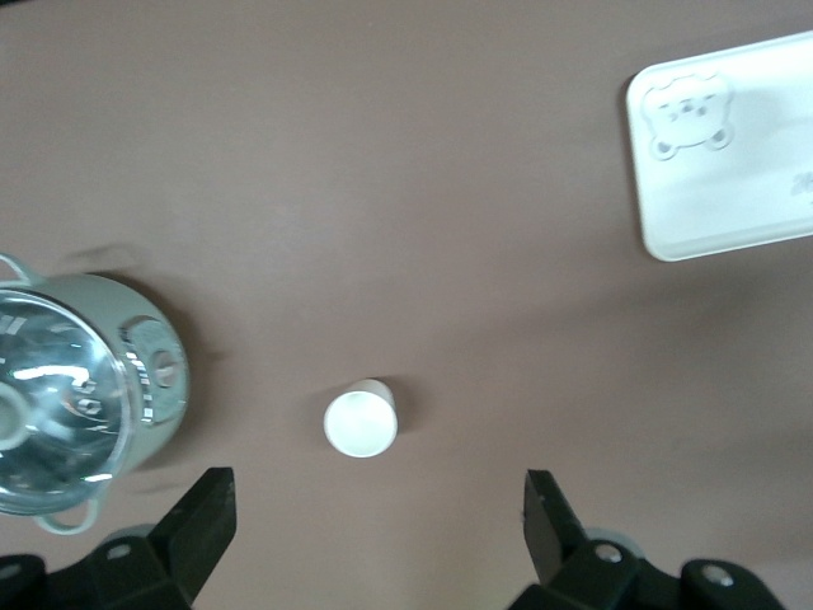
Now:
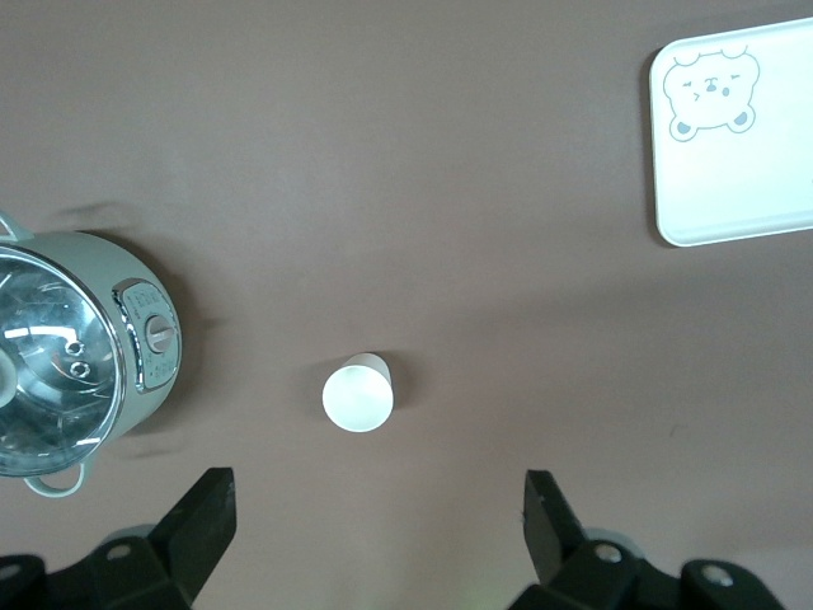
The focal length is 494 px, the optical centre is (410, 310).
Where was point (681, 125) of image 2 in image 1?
[661, 144]
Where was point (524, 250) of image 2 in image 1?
[517, 272]
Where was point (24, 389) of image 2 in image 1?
[37, 428]
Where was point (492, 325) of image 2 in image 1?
[490, 346]
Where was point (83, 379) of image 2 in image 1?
[92, 416]
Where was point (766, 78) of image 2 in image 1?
[739, 96]
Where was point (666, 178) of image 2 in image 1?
[651, 196]
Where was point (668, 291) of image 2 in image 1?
[661, 305]
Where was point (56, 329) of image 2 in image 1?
[67, 369]
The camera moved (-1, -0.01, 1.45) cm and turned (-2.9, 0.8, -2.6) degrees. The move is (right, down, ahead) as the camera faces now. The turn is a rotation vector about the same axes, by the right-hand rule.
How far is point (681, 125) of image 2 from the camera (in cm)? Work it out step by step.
Match in image 1: (661, 144)
Lens distortion: small
With the camera's turn undone = (661, 144) rotated by (2.9, -0.8, 2.6) degrees = (665, 129)
Shift in x = 665 - 681 = -16 px
Pixels from centre = 665 - 410 = 255 px
Depth = (focal length * move right - pixels from centre * move ahead) / shift = (494 * (-1) - 255 * 1.45) / (-16) = (-494 - 369.75) / (-16) = -863.75 / (-16) = 54.0 cm
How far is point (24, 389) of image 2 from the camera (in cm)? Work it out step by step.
Match in image 1: (37, 428)
Lens distortion: small
With the camera's turn undone = (37, 428) rotated by (2.9, -0.8, 2.6) degrees = (25, 386)
Shift in y = 386 - 389 = -3 px, too small to triangulate
Depth by eye: about 53.5 cm
